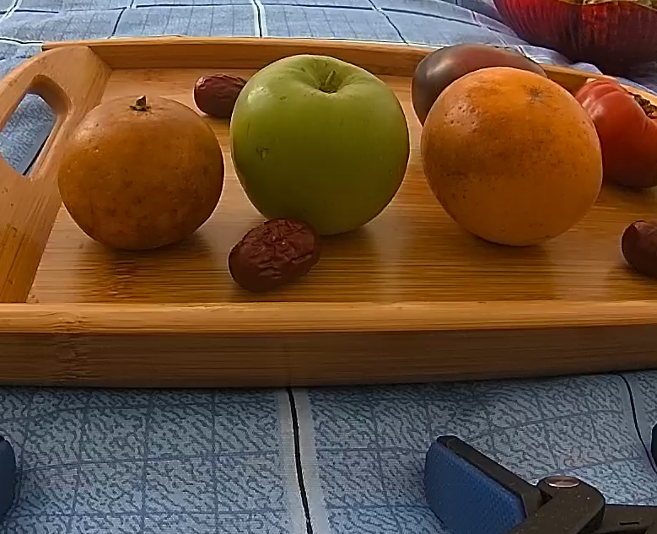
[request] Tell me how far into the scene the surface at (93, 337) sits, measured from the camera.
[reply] 5.9 inches
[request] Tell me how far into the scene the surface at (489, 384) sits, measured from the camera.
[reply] 7.1 inches
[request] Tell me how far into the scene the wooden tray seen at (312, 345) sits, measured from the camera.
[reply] 6.4 inches
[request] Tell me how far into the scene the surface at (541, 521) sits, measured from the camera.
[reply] 3.2 inches
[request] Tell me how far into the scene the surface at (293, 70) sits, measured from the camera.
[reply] 7.8 inches
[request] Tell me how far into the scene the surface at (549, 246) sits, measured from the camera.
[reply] 9.4 inches
